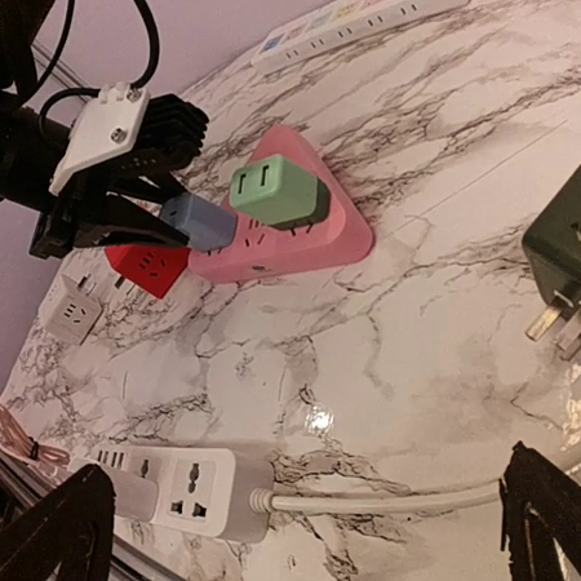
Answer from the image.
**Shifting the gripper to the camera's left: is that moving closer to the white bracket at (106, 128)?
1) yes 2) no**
1

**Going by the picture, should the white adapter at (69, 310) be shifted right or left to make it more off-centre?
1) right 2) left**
2

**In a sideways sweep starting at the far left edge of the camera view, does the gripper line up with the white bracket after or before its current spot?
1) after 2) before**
2

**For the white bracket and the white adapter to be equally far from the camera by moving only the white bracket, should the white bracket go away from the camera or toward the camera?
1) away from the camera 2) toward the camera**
1

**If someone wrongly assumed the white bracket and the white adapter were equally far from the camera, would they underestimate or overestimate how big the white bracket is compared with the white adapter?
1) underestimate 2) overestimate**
2

